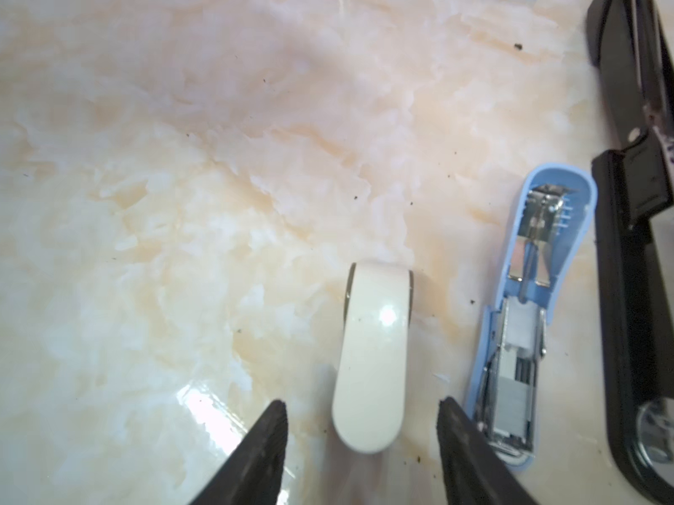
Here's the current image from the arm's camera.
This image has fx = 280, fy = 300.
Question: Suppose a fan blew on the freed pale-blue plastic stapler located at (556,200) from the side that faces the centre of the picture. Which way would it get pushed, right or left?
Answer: Right

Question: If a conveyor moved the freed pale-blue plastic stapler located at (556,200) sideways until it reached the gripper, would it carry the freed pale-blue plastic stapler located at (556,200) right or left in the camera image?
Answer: Left

